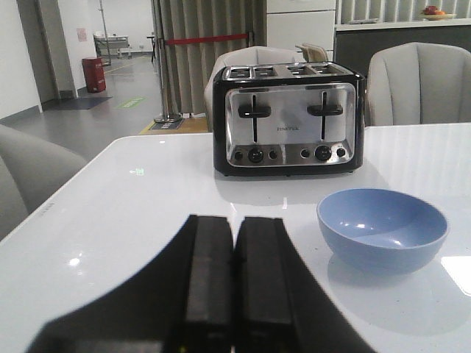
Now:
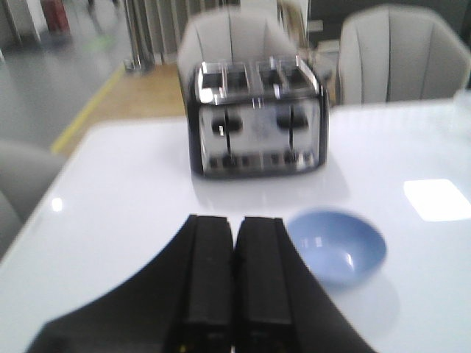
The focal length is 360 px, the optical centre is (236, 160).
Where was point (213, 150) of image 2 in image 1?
[238, 139]
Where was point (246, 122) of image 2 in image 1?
[275, 109]
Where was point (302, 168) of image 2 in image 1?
[336, 164]
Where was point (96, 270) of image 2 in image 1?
[103, 250]
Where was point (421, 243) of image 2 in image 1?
out of view
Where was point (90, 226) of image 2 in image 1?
[102, 213]
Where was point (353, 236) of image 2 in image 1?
[401, 218]
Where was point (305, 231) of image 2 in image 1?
[343, 213]
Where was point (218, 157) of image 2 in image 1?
[243, 148]
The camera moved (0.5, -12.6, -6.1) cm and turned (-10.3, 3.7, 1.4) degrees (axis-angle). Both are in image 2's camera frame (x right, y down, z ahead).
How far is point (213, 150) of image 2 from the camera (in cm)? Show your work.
Match in image 1: (238, 139)
Lens distortion: small
Corrected for the turn = (238, 139) rotated by (10.3, -3.7, -1.4) degrees = (213, 73)
Disparity in y = 73 − 150 = -77 px
Pixels from centre = 73 − 160 = -87 px
Depth = (focal length × move down − pixels from centre × move ahead) ÷ disparity = (360 × (-12.6) − (-87) × (-6.1)) ÷ (-77) = (-4536 − 530.7) ÷ (-77) = -5066.7 ÷ (-77) = 65.8 cm
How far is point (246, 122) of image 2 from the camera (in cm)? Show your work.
Match in image 1: (275, 109)
Lens distortion: small
Corrected for the turn = (275, 109) rotated by (10.3, -3.7, -1.4) degrees = (251, 40)
Disparity in y = 40 − 122 = -82 px
Pixels from centre = 40 − 160 = -120 px
Depth = (focal length × move down − pixels from centre × move ahead) ÷ disparity = (360 × (-12.6) − (-120) × (-6.1)) ÷ (-82) = (-4536 − 732) ÷ (-82) = -5268 ÷ (-82) = 64.2 cm
